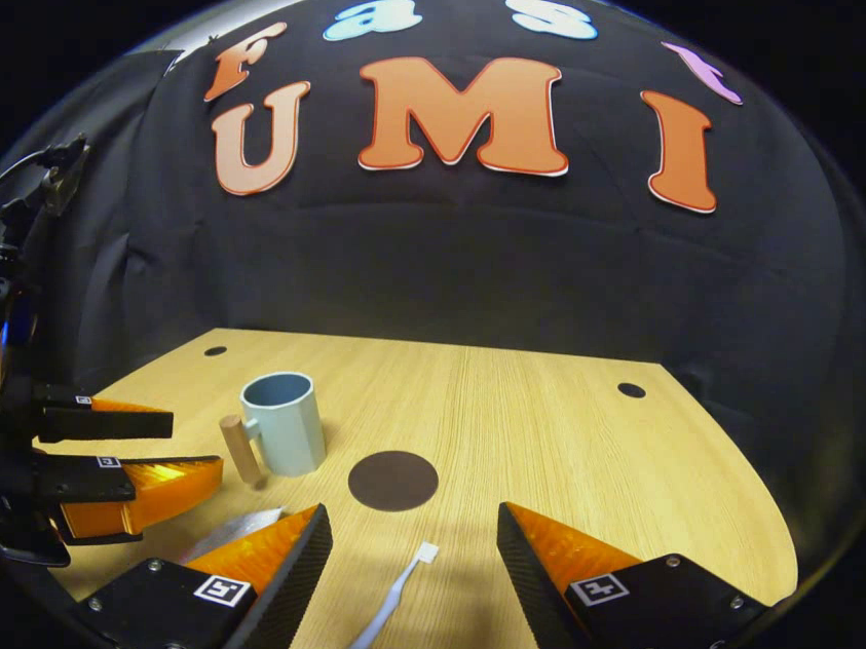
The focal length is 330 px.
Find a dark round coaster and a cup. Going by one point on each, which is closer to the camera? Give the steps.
Dark round coaster: at (392, 475), depth ≈ 32.0 cm
Cup: at (292, 453), depth ≈ 28.7 cm
Compare the depths: 28.7 < 32.0
Closer to the camera: cup
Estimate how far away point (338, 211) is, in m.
0.565
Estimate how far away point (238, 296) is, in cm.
75.9
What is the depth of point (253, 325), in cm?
80.4
